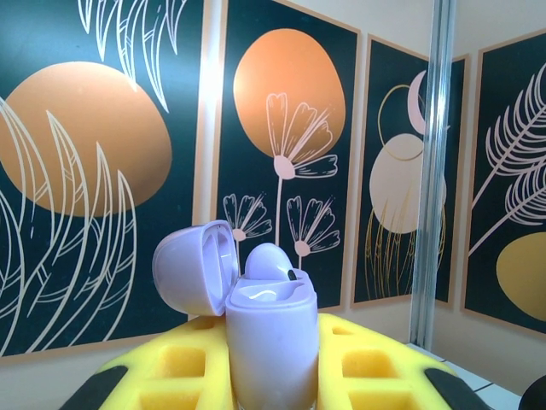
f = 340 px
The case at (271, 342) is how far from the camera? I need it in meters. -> 0.066 m or so.
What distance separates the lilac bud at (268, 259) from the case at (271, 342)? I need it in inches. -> It's about 1.0 in.
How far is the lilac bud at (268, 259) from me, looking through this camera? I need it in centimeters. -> About 8.7 cm.
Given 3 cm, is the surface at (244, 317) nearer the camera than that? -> nope
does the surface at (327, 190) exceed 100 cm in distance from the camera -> nope
